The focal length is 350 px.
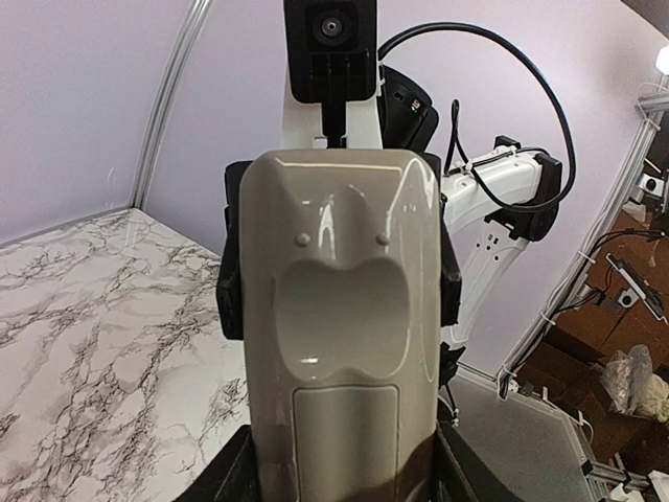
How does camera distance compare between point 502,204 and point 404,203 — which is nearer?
point 404,203

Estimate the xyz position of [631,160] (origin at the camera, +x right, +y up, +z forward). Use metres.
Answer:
(0.603, 0.203, 0.541)

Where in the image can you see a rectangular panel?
(344, 425)

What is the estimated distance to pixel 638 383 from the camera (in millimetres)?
1334

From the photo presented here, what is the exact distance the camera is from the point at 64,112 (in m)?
0.48

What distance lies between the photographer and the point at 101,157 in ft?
2.09

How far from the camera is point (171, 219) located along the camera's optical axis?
82.6 centimetres

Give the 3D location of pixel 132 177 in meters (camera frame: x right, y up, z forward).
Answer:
(-0.529, 0.206, 0.773)

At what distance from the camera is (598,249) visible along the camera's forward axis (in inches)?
23.89

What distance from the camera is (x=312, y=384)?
0.08m

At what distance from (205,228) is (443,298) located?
0.81 metres

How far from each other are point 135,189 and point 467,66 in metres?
0.83

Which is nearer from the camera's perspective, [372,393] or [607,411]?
[372,393]

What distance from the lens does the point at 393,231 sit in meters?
0.08

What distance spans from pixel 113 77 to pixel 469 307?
2.594 ft

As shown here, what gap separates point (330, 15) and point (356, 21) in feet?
0.04

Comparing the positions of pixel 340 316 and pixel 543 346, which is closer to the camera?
pixel 340 316

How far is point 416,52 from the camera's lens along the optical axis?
602 mm
